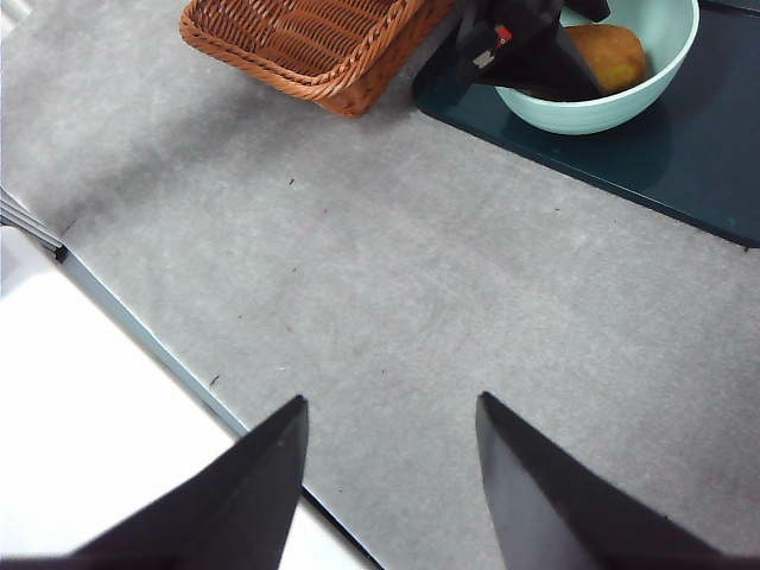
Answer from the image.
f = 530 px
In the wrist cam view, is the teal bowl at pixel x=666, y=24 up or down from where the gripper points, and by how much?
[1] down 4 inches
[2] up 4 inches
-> 2
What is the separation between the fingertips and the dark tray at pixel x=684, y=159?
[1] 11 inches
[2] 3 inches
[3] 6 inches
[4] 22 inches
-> 1
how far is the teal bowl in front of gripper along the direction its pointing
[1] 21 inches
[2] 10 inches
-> 2
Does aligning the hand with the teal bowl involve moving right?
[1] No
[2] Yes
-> 2
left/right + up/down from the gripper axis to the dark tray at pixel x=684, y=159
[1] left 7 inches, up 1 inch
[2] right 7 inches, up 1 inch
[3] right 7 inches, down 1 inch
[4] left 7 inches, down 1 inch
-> 2
